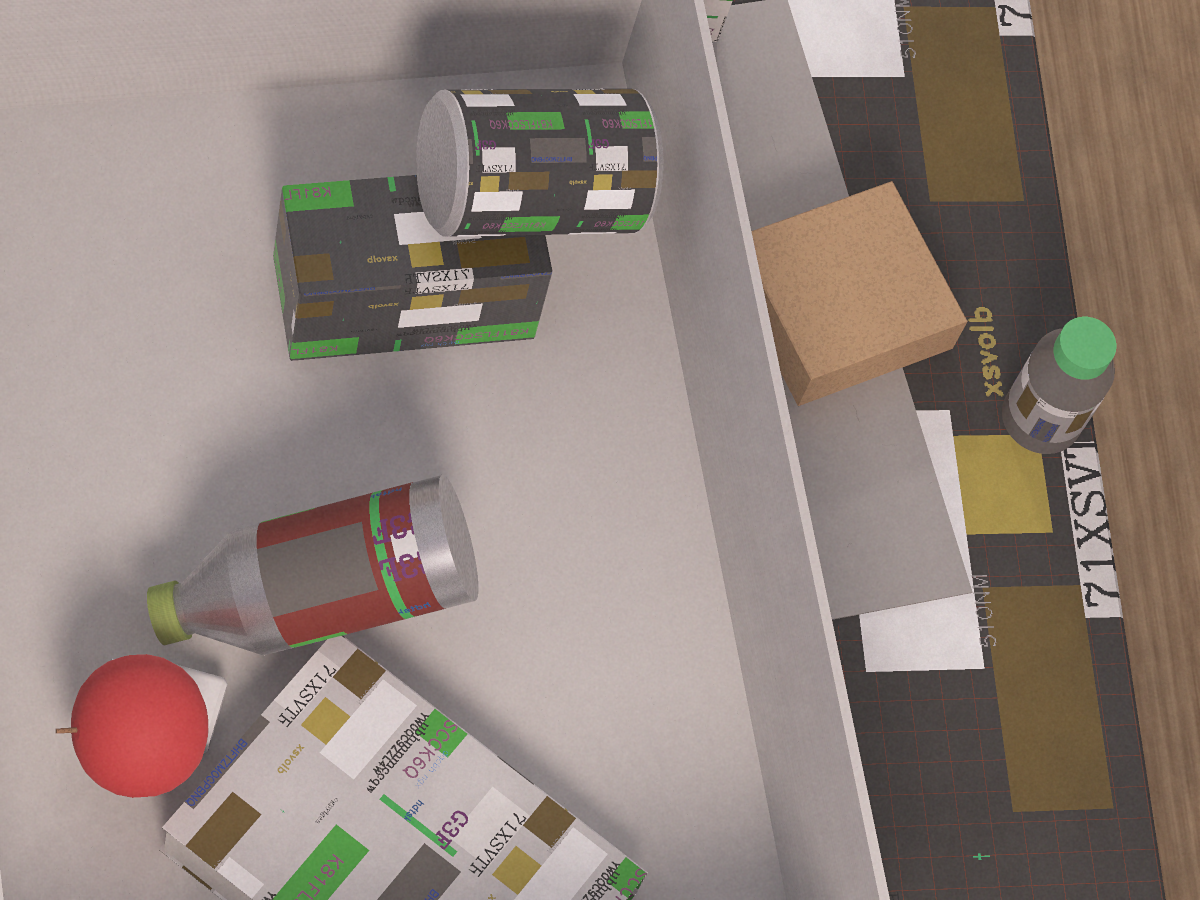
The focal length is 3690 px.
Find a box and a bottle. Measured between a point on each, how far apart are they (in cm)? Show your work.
Box: at (853, 293), depth ≈ 195.7 cm
Bottle: at (326, 572), depth ≈ 178.5 cm
Gap across the image ≈ 30.3 cm
Depth gap = 195.7 - 178.5 = 17.2 cm
Straight-line distance = √(gap across the image² + depth gap²) = √(30.3² + 17.2²) = 34.8 cm
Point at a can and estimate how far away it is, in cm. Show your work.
Pixel: (538, 161)
Edges: (416, 163), (662, 163)
Size in pixels = 662 - 416 = 246 px
Physical size ≈ 12.6 cm
Depth = focal length · physical size / size in pixels = 3690 · 12.6 / 246 = 189.0 cm
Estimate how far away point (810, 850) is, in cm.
179.1
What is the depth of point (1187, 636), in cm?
277.1
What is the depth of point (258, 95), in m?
1.99
